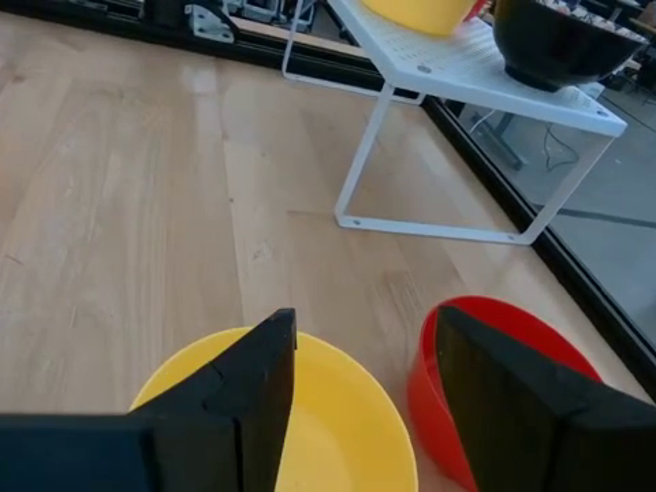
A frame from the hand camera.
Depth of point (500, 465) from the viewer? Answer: About 0.075 meters
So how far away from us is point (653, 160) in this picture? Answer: About 3.768 meters
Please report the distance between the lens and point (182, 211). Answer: About 0.330 meters
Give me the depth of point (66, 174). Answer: About 0.321 meters
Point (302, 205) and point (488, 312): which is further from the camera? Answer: Point (302, 205)
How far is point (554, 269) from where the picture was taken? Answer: About 0.422 meters
